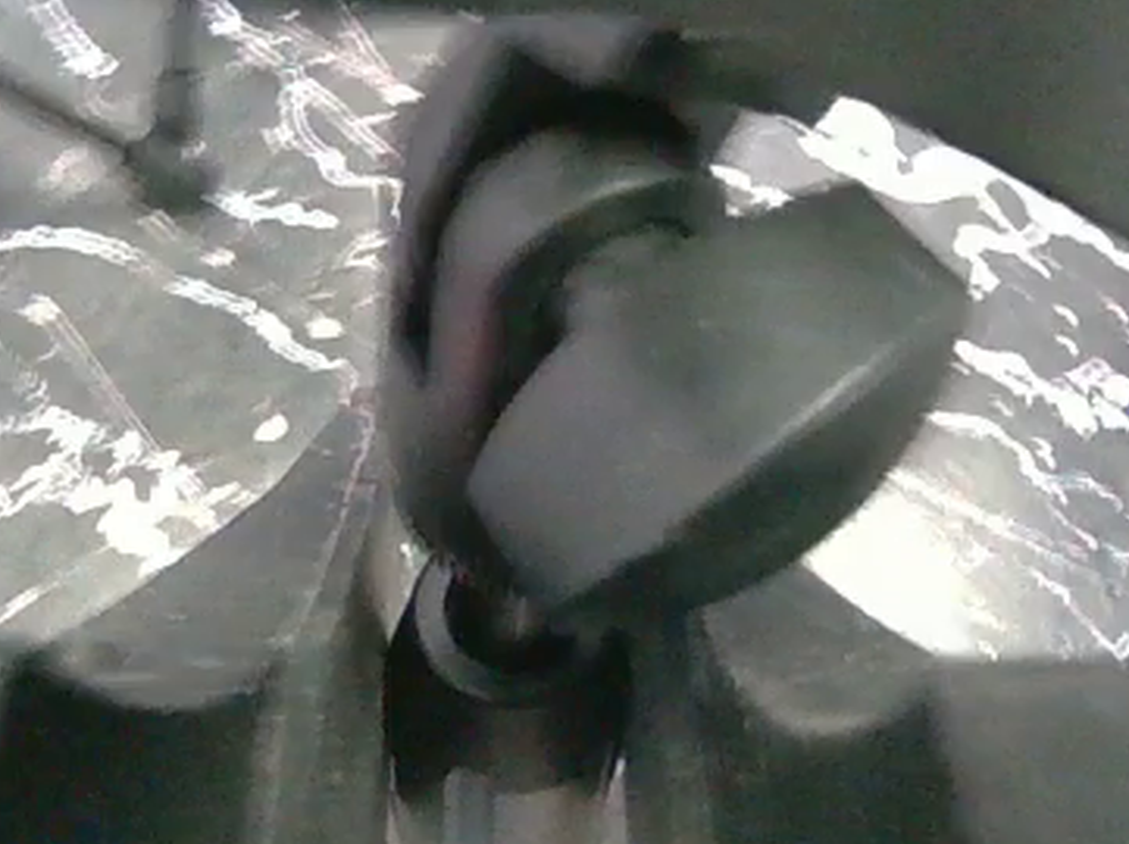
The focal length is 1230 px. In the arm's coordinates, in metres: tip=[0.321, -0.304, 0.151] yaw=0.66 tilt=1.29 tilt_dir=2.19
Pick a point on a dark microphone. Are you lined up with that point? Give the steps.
Dark microphone: at (645, 361)
Going straight down, the gripper lands at: (511, 425)
Offset right in the image ≈ -0.001 m
Offset up in the image ≈ -0.021 m (measured in the arm's xy plane; from this camera angle, the point appears above the landing spot)
Image right, in the arm's axes = (cos(yaw), sin(yaw)) = (cos(0.66), sin(0.66)) = (0.790, 0.613)
Image up, in the arm's axes = (-sin(yaw), cos(yaw)) = (-0.613, 0.790)
Move = offset right × image right + offset up × image up = -0.001 × (0.790, 0.613) + (-0.021) × (-0.613, 0.790) = (0.012, -0.017) m
Goal = tip + move = (0.321, -0.304) + (0.012, -0.017) = (0.333, -0.321) m
Length of the move = √(0.012² + (-0.017)²) = 0.021 m
Lined up (within 0.02 m)? 0.021 ≥ 0.02, so no
